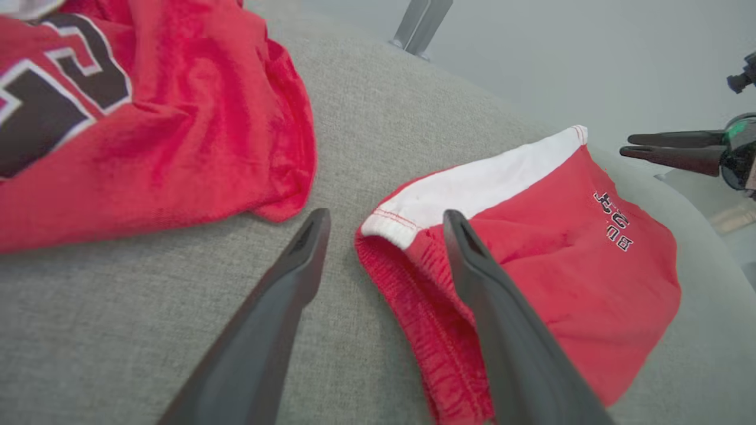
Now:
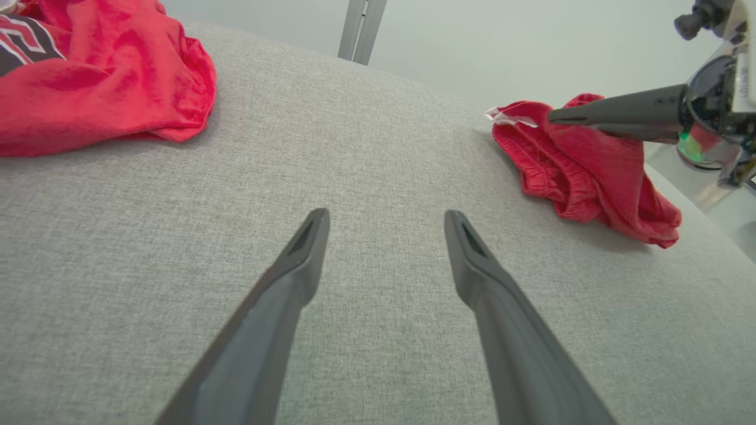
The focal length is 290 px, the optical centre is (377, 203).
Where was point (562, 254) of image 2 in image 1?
[650, 367]
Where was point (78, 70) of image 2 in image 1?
[155, 124]
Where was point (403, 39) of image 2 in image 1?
[472, 25]
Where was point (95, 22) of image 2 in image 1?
[163, 20]
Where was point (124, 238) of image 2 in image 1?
hidden
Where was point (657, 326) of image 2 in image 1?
out of view
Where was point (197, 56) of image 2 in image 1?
[286, 76]
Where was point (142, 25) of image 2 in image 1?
[226, 34]
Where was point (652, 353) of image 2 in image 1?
out of view
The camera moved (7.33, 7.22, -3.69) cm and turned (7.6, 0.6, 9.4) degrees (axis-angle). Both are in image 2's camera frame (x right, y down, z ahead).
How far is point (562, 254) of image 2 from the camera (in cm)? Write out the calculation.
Match in image 1: (650, 367)
Lens distortion: too large to triangulate
Depth ≈ 22.4 cm
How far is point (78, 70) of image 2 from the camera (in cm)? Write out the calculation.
Match in image 1: (155, 124)
Lens distortion: too large to triangulate
Depth ≈ 15.1 cm
